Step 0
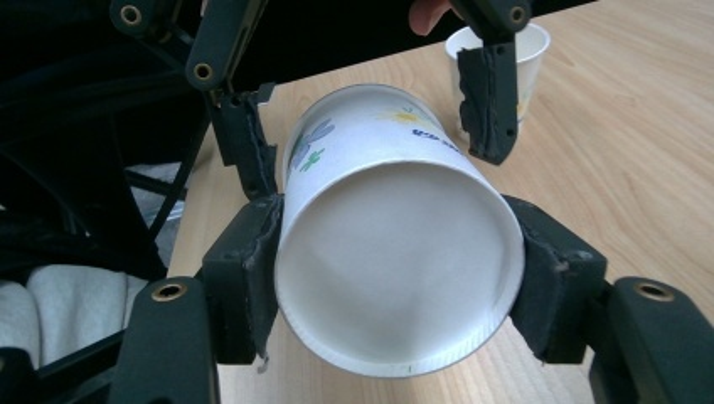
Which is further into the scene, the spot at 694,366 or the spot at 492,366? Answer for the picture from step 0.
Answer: the spot at 492,366
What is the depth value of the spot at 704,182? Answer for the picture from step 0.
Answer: about 24.5 centimetres
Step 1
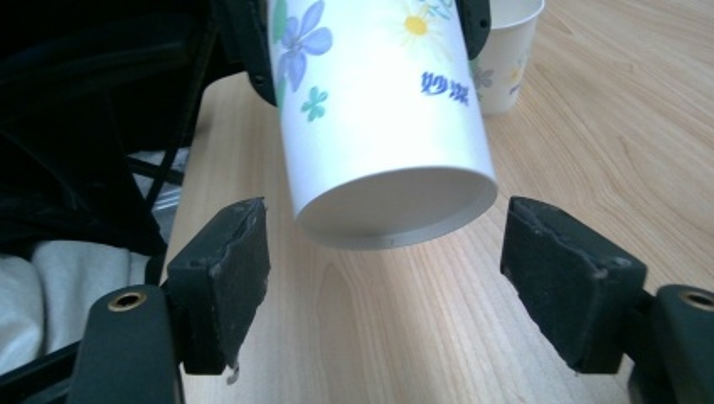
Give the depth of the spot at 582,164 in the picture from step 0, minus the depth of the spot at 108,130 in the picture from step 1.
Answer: -9.8 centimetres
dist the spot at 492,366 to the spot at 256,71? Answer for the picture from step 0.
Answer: about 46.7 centimetres
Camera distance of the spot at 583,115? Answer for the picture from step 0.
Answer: about 31.5 centimetres
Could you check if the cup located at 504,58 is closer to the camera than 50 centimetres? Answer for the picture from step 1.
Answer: yes
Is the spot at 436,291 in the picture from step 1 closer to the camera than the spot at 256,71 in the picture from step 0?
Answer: yes
